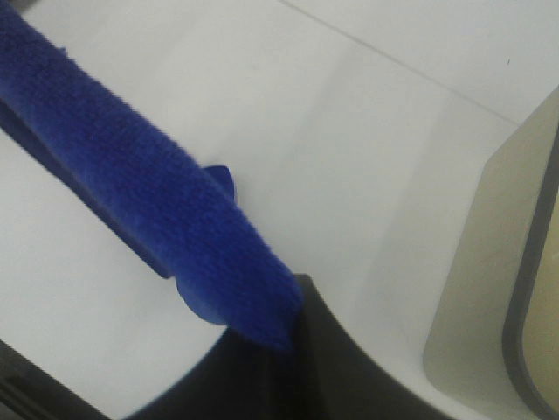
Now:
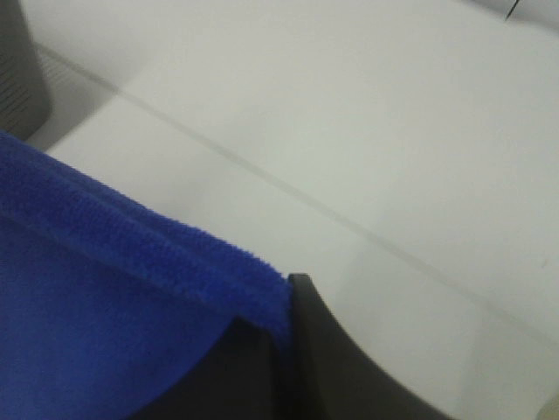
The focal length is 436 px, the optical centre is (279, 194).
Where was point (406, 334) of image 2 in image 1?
[380, 117]
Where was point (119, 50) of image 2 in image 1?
out of view
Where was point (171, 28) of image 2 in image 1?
out of view
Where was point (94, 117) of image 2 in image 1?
out of view
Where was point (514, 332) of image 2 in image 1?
[472, 118]
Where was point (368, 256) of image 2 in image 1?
[355, 59]
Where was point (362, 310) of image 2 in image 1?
[345, 98]
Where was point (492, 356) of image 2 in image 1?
[449, 135]
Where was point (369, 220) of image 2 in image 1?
[359, 30]
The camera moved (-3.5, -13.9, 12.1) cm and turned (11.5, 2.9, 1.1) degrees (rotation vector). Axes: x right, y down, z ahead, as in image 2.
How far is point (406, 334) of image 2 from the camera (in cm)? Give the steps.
Match in image 1: (380, 117)
Lens distortion: small
Without the rotation = (380, 117) rotated by (-11.5, -2.9, -1.1) degrees = (355, 204)
Disparity in y = 204 − 334 = -130 px
Pixels from centre = 204 − 194 = 10 px
Depth = (focal length × move down − pixels from centre × move ahead) ÷ disparity = (436 × (-13.9) − 10 × 12.1) ÷ (-130) = (-6060.4 − 121) ÷ (-130) = -6181.4 ÷ (-130) = 47.5 cm
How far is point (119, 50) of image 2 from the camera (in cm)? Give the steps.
Match in image 1: out of view, so can't triangulate
Depth by eye ≈ 67.2 cm
